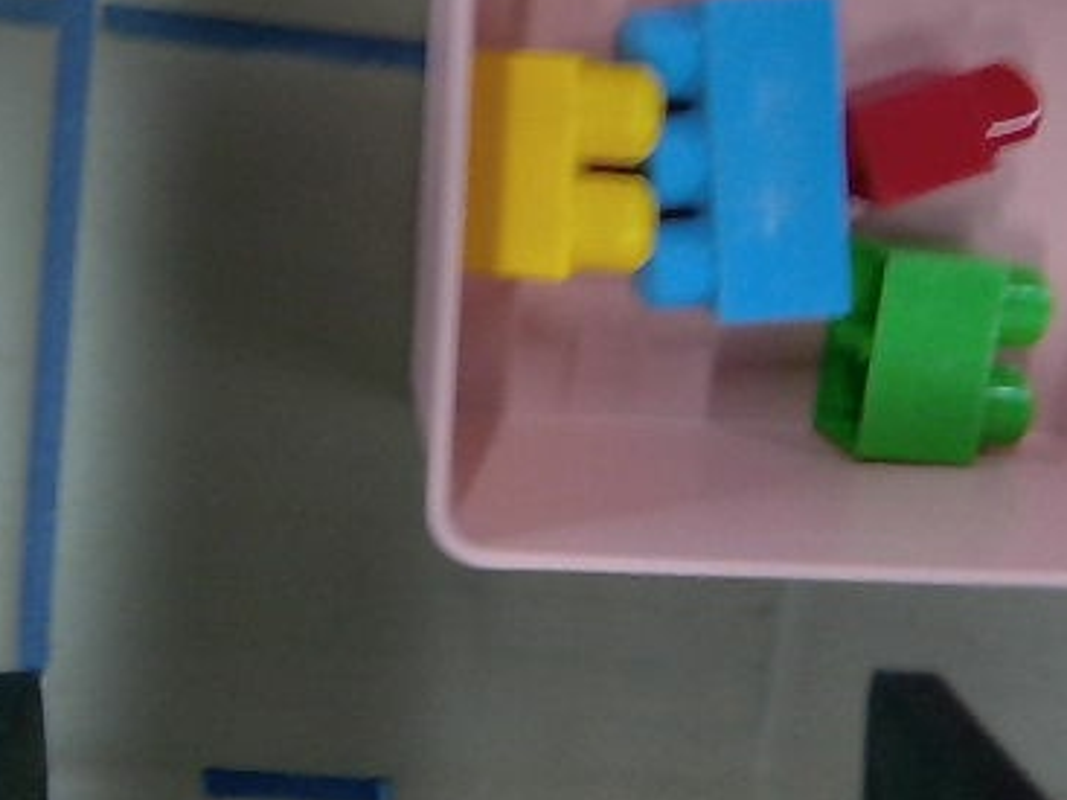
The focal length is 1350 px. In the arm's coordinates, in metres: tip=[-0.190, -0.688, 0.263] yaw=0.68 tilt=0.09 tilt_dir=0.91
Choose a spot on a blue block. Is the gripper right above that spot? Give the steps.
Blue block: at (748, 173)
Where the gripper would land: (329, 313)
Gap right in the image ~ 0.120 m
Gap up in the image ~ 0.044 m
Image right, in the arm's axes = (cos(yaw), sin(yaw)) = (cos(0.68), sin(0.68)) = (0.778, 0.629)
Image up, in the arm's axes = (-sin(yaw), cos(yaw)) = (-0.629, 0.778)
Move = gap right * image right + gap up * image up = 0.120 * (0.778, 0.629) + 0.044 * (-0.629, 0.778) = (0.066, 0.110) m
New position = tip + move = (-0.190, -0.688) + (0.066, 0.110) = (-0.124, -0.578) m
Length of the move = sqrt(0.066**2 + 0.110**2) = 0.128 m
Lined up (within 0.02 m)? 0.128 >= 0.02, so no
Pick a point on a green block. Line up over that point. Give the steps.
Green block: at (917, 391)
Where the gripper would land: (329, 313)
Gap right in the image ~ 0.172 m
Gap up in the image ~ -0.022 m
Image right, in the arm's axes = (cos(yaw), sin(yaw)) = (cos(0.68), sin(0.68)) = (0.778, 0.629)
Image up, in the arm's axes = (-sin(yaw), cos(yaw)) = (-0.629, 0.778)
Move = gap right * image right + gap up * image up = 0.172 * (0.778, 0.629) + (-0.022) * (-0.629, 0.778) = (0.148, 0.091) m
New position = tip + move = (-0.190, -0.688) + (0.148, 0.091) = (-0.042, -0.597) m
Length of the move = sqrt(0.148**2 + 0.091**2) = 0.174 m
Lined up already (within 0.02 m)? 0.174 >= 0.02, so no
